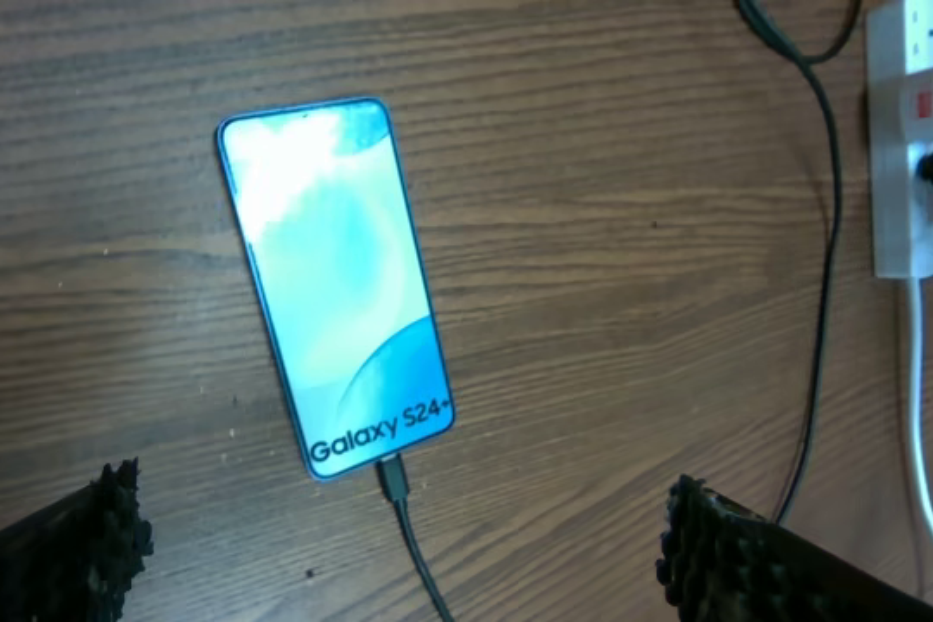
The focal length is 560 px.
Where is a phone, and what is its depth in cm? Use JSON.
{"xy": [310, 158], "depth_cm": 23.7}
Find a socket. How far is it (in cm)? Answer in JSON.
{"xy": [904, 37], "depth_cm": 40.1}
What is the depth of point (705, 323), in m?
0.36
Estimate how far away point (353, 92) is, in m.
0.25
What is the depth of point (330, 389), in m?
0.25
